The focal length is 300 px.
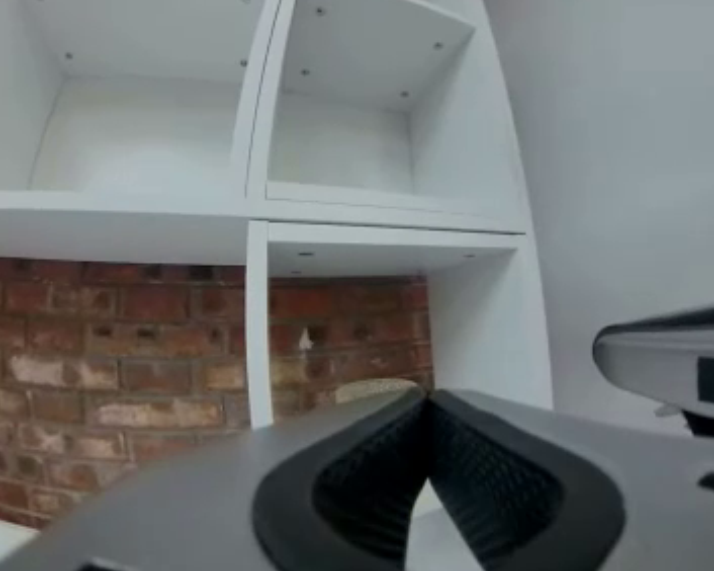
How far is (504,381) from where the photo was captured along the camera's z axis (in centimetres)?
33.4

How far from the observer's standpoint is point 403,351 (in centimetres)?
58.3

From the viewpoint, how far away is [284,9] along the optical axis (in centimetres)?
24.9

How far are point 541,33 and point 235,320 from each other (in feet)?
3.18

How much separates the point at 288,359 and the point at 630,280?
25.03 inches

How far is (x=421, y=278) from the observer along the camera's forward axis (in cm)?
60.7

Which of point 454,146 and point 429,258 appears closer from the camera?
point 429,258

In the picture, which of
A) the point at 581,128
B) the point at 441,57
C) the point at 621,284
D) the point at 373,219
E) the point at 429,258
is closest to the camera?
the point at 373,219

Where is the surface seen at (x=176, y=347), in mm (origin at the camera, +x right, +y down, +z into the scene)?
(-294, 103, 486)

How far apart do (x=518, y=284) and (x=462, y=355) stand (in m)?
0.16

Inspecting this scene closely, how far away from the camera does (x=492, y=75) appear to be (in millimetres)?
319

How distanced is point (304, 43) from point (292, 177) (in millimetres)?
208

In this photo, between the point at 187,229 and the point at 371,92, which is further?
the point at 371,92

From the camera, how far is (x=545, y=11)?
1.659 ft

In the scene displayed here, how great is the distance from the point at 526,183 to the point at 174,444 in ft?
2.99

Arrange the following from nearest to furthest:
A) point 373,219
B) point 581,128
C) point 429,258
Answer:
point 373,219 → point 429,258 → point 581,128

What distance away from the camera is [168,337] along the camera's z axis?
1.587 feet

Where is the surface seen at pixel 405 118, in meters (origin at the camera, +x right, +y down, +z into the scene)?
(0.087, -0.335, 0.551)

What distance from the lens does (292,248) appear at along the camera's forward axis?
0.26m

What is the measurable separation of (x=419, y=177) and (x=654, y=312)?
500 millimetres

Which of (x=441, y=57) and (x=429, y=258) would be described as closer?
(x=429, y=258)

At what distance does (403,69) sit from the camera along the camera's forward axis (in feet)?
1.41

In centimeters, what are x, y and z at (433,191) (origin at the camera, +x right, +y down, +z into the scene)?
(12.3, -15.5, 47.4)
